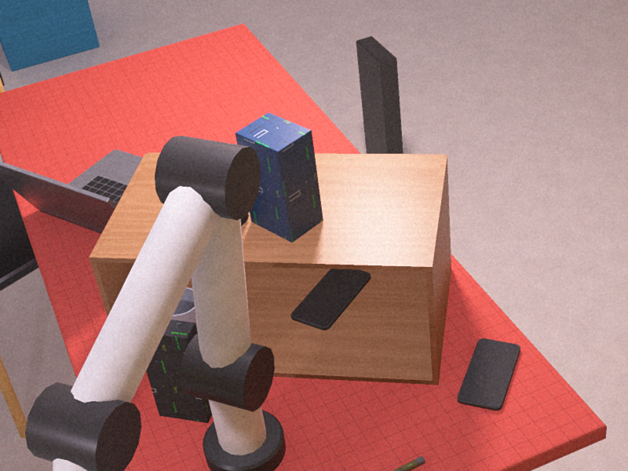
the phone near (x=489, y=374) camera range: 1.60 m
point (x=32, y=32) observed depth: 4.08 m
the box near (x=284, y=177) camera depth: 1.47 m
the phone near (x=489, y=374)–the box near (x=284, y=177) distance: 0.45 m
